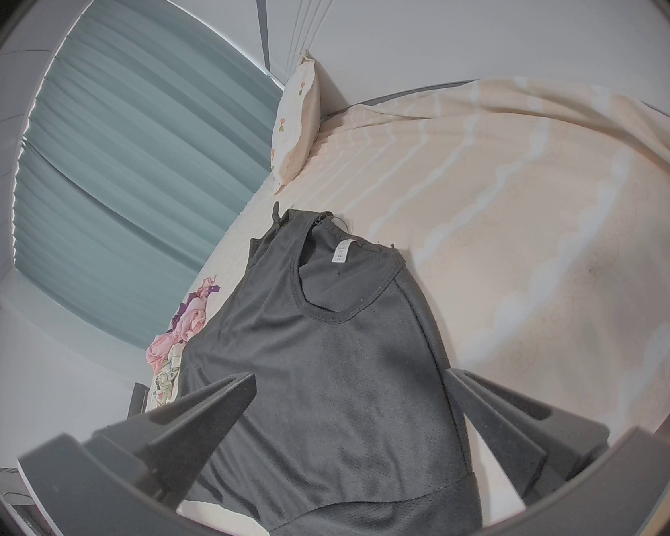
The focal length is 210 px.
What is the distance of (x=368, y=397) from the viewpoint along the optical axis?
4.67 inches

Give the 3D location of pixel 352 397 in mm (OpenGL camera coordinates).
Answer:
(12, -89, -127)

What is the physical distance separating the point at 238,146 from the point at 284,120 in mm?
1045

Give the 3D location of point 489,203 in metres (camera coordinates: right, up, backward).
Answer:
(0.115, 0.049, -0.128)

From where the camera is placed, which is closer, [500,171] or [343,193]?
[500,171]

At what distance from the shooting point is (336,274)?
21.0 centimetres

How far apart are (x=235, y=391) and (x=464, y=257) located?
5.93 inches

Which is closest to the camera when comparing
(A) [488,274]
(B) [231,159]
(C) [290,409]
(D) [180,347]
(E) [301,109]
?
(A) [488,274]

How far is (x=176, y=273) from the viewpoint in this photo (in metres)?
1.68

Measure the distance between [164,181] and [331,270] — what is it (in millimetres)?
1797

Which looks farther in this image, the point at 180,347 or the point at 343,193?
the point at 180,347

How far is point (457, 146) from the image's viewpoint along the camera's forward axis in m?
0.19

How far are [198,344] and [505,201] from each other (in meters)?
0.62

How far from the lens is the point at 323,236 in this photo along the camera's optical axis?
0.823 ft

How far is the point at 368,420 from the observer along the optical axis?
0.11 metres

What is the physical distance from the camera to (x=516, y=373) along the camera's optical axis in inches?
2.89

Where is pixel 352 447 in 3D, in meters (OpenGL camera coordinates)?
(0.010, -0.115, -0.105)

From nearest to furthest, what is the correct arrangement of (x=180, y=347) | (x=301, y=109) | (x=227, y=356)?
(x=227, y=356), (x=301, y=109), (x=180, y=347)

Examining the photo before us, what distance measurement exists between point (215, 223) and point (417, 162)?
1.75 m

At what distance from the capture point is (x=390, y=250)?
173mm

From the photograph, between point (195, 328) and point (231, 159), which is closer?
point (195, 328)

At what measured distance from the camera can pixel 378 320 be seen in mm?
146

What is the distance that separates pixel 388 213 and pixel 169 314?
2591 millimetres
